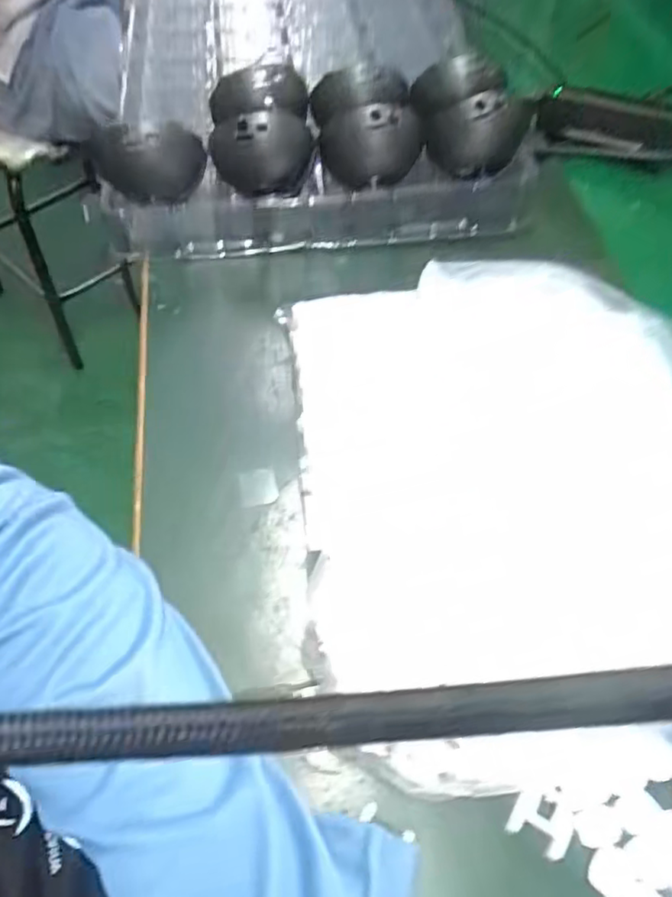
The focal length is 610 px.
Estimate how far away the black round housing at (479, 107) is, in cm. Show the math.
Edges: (472, 51), (472, 179)
Actual size ≈ 8.9 cm
Apparent size = 179 − 51 = 128 px
Depth = focal length × actual size / apparent size = 610 × 8.9 / 128 = 42.4 cm
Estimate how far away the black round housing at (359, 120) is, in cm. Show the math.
Edges: (364, 63), (364, 190)
Actual size ≈ 8.9 cm
Apparent size = 190 − 63 = 127 px
Depth = focal length × actual size / apparent size = 610 × 8.9 / 127 = 42.7 cm
